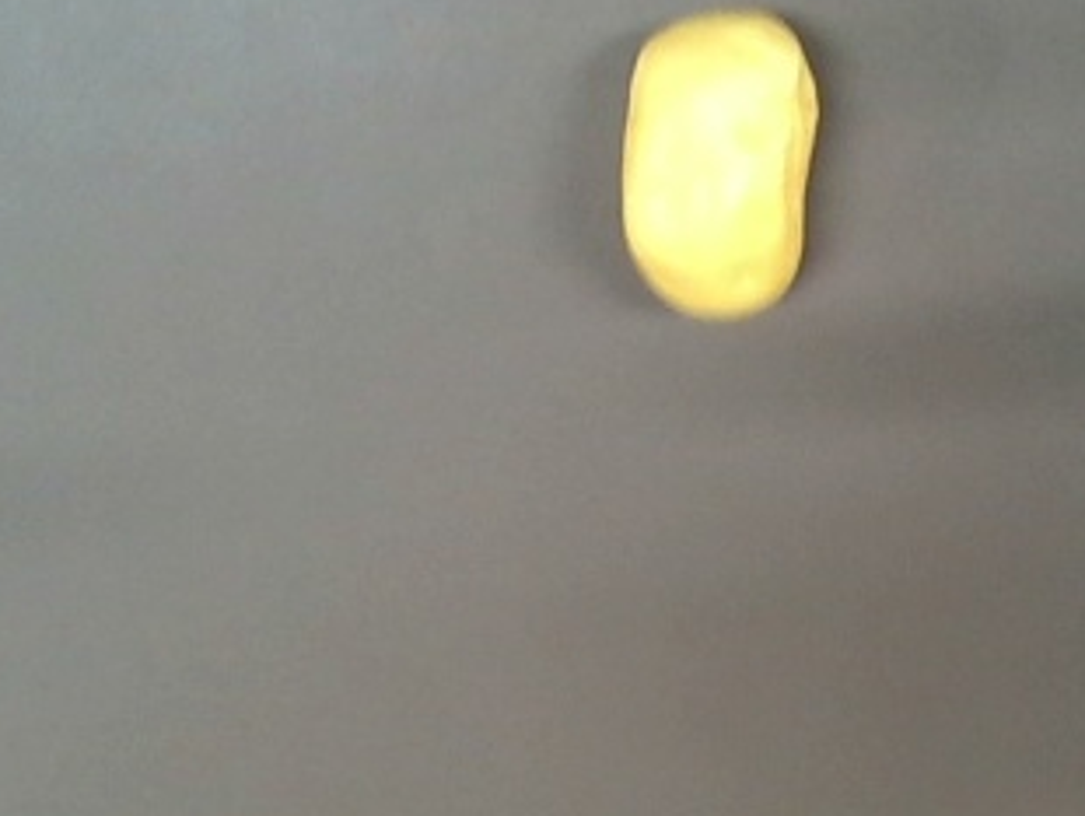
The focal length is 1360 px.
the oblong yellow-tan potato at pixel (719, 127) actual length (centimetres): 9
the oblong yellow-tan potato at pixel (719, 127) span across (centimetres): 6
